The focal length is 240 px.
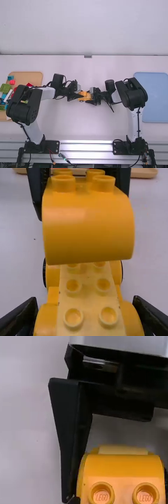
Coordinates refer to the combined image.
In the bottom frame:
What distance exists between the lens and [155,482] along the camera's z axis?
0.277ft

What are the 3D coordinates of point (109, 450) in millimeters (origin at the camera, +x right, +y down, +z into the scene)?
(12, 14, 108)

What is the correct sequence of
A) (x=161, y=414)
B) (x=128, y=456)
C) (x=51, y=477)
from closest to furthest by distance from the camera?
(x=128, y=456) < (x=51, y=477) < (x=161, y=414)

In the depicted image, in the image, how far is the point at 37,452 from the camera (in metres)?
0.199

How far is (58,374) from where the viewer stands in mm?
254

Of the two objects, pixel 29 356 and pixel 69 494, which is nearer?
pixel 69 494

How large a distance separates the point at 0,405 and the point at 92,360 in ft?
0.390

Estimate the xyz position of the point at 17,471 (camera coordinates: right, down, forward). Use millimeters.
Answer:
(-51, 40, 190)

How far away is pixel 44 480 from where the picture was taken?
18.3 centimetres

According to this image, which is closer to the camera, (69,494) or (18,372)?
(69,494)

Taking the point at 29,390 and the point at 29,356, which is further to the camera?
the point at 29,356

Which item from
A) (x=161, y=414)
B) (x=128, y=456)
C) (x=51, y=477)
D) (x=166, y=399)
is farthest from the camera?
(x=161, y=414)

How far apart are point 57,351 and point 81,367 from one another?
0.129m

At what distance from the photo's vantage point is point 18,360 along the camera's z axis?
0.895 ft

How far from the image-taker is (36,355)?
0.277 metres

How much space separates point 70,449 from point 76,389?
0.120 ft

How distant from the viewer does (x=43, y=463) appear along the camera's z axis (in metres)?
0.192

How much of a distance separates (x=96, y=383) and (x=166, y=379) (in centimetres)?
4.5

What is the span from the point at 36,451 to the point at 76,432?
0.065 meters

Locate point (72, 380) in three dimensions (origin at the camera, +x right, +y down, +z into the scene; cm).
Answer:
(-0.7, -2.5, 14.8)

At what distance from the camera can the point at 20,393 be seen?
241mm

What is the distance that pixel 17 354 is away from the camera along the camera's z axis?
28.0 centimetres
